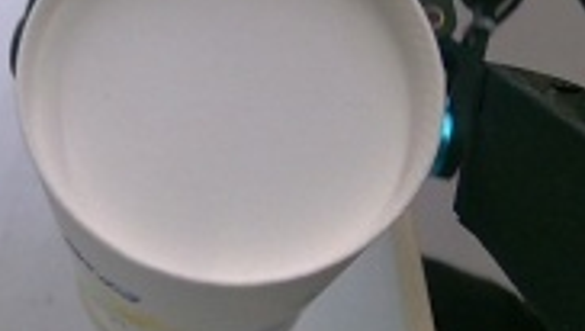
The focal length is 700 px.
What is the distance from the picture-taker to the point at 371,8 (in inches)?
3.89

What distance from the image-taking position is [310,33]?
0.095m

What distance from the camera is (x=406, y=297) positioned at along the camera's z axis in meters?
0.265

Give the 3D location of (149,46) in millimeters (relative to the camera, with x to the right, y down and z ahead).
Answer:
(-19, -16, 90)

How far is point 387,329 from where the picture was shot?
0.252 metres

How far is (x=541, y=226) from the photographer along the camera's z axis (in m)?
0.096

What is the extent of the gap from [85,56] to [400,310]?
0.636 ft

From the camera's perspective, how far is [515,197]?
0.100 meters

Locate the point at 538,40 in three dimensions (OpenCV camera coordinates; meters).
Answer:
(0.484, -0.258, 1.526)

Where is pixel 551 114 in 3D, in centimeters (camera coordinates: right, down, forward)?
(3.1, -0.7, 9.5)

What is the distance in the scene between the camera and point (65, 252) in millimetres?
239

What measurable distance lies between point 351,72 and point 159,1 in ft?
0.090

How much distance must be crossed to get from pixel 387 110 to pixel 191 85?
2.5 cm

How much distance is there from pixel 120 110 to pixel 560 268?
2.21 inches

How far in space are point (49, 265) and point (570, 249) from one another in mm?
184

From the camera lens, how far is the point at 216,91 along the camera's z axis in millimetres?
90

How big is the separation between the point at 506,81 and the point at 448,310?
0.311 metres

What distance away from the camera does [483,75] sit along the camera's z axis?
0.350 ft
